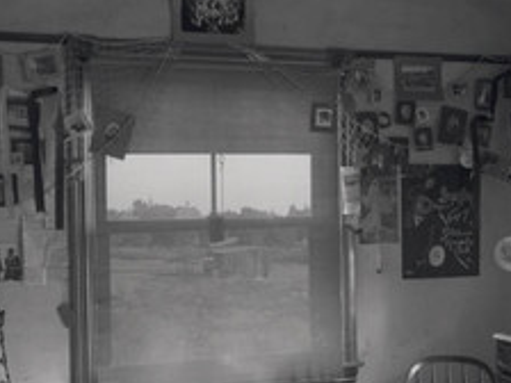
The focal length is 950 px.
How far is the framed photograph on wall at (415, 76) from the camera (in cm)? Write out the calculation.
Edge pixels: (393, 79), (442, 79)
Real size ~ 28.3 cm
Apparent size = 442 - 393 = 49 px
Depth = focal length * real size / apparent size = 950 * 28.3 / 49 = 548.7 cm
